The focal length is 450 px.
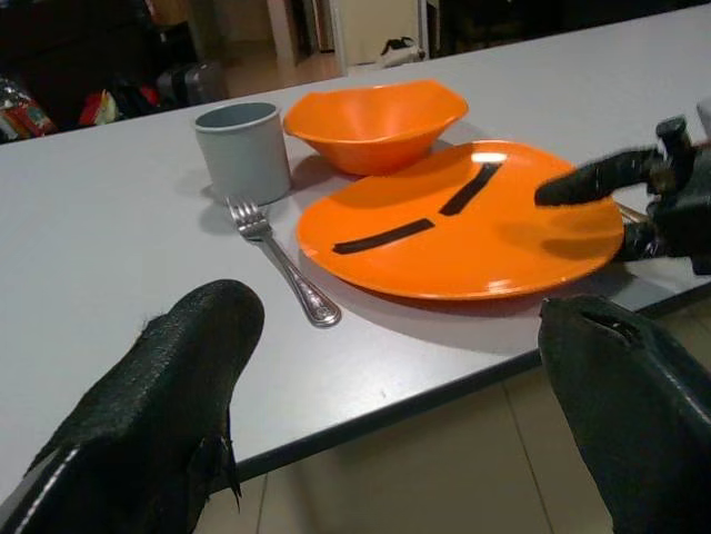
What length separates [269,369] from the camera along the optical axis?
27.3 centimetres

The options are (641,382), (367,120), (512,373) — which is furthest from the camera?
(367,120)

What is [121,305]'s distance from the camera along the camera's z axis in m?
0.34

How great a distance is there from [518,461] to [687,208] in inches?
31.00

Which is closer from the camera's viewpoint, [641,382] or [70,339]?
[641,382]

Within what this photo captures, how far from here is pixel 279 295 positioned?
327 millimetres

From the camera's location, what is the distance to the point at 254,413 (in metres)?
0.25

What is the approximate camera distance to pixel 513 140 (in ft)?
1.65

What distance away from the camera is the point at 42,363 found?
0.987 ft

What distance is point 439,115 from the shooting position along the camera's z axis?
0.48 metres

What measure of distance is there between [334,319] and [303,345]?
0.03 metres

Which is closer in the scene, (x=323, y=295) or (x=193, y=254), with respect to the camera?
(x=323, y=295)

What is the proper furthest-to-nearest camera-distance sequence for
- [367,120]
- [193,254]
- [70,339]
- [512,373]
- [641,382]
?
[367,120] → [193,254] → [70,339] → [512,373] → [641,382]

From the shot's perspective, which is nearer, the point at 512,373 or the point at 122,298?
the point at 512,373

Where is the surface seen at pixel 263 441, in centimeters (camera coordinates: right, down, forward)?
(-4.8, 8.8, 23.3)

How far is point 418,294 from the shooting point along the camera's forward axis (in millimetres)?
284

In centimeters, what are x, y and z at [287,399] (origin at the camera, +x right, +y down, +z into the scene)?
(-3.9, 7.3, 25.3)

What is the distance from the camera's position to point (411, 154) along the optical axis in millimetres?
428

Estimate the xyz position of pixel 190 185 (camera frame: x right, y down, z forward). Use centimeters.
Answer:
(-18.3, -9.2, 49.9)

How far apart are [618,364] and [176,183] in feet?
1.68

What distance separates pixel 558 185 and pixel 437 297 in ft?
0.34

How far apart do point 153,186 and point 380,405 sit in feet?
1.29

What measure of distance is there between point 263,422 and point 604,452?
0.20 metres
